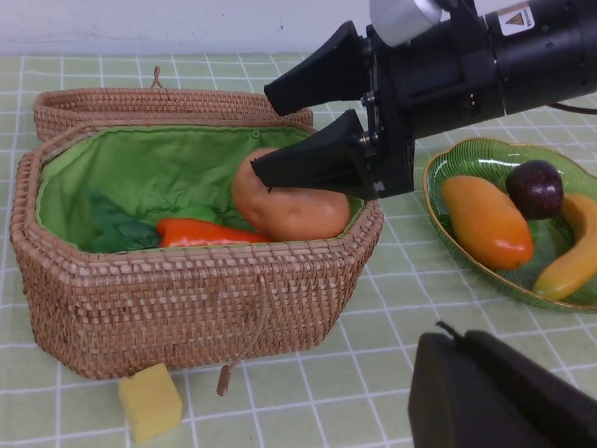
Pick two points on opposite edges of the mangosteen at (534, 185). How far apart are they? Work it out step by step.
Physical span ~ 6.4 cm
Edges: (521, 163), (553, 215)
Span in pixels = sqrt((553 - 521)**2 + (215 - 163)**2) = 61 px
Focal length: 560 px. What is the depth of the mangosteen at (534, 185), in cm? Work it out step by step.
Depth = focal length * physical span / span in pixels = 560 * 6.4 / 61 = 58.8 cm
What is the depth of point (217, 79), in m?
0.78
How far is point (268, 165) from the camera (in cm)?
34.2
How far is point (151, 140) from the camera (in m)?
0.46
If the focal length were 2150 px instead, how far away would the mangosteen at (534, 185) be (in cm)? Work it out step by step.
Depth = focal length * physical span / span in pixels = 2150 * 6.4 / 61 = 225.6 cm
